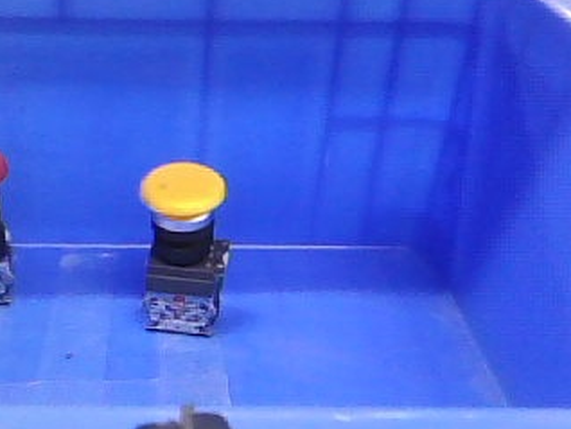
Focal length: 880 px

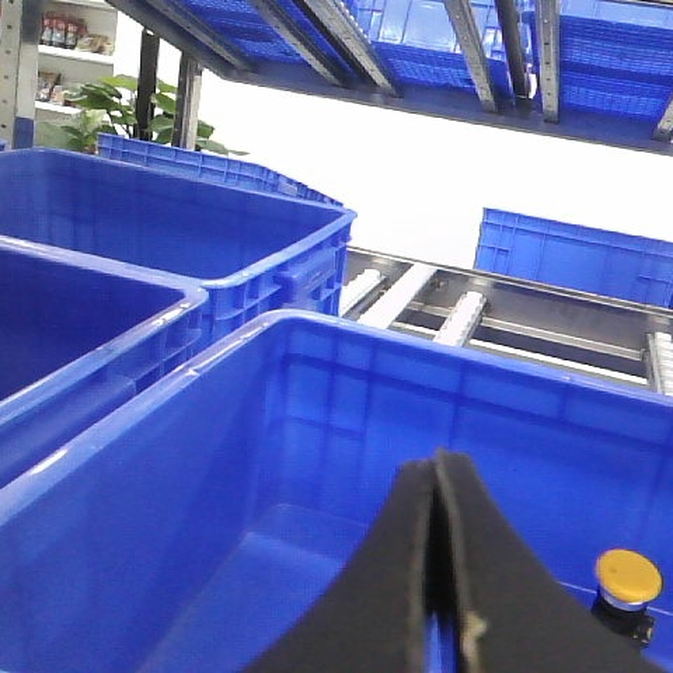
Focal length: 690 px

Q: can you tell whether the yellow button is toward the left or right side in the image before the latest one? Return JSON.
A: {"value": "left"}
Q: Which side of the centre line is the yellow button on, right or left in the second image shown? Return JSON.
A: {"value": "right"}
